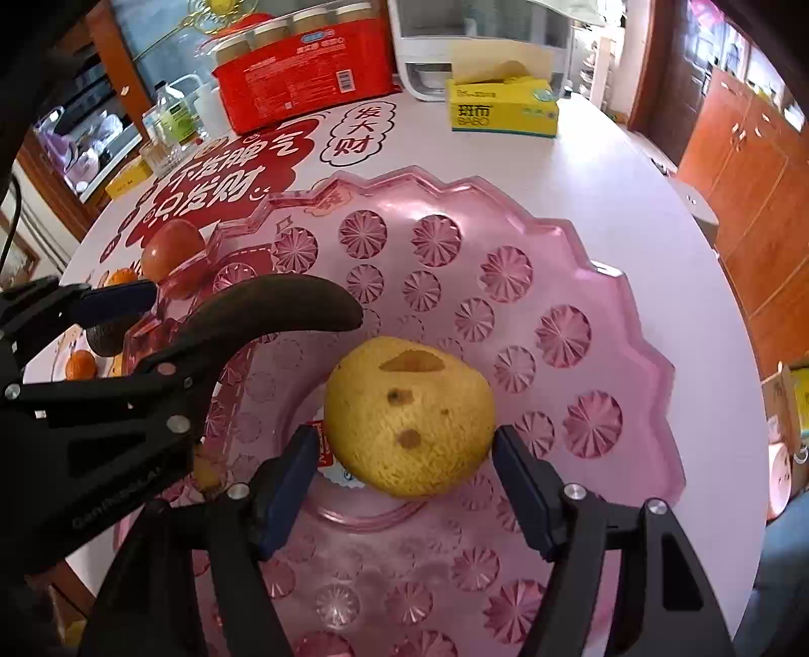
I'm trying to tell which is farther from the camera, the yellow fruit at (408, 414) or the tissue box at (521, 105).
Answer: Between the tissue box at (521, 105) and the yellow fruit at (408, 414), the one that lies farther from the camera is the tissue box.
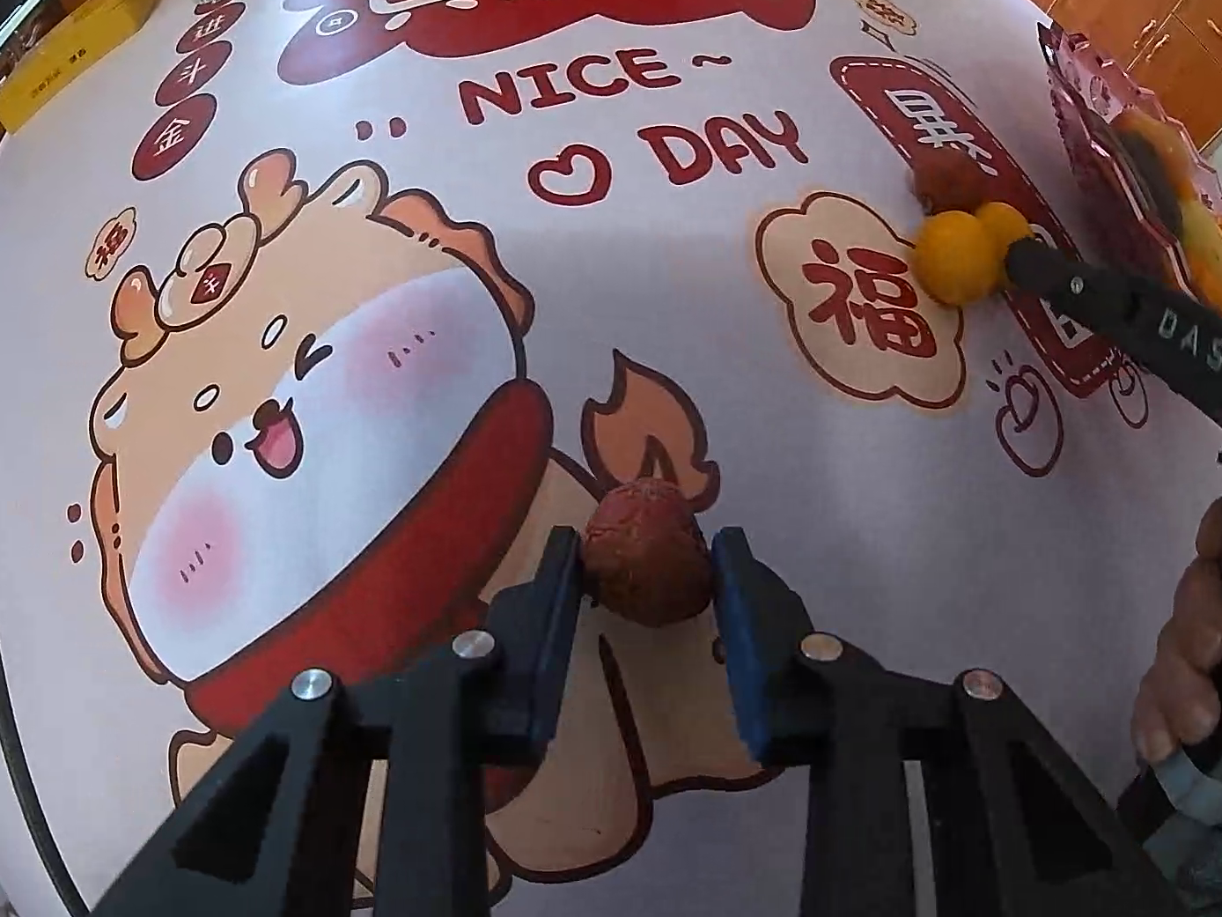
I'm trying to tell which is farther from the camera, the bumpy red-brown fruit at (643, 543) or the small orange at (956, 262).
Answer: Between the small orange at (956, 262) and the bumpy red-brown fruit at (643, 543), the one that lies farther from the camera is the small orange.
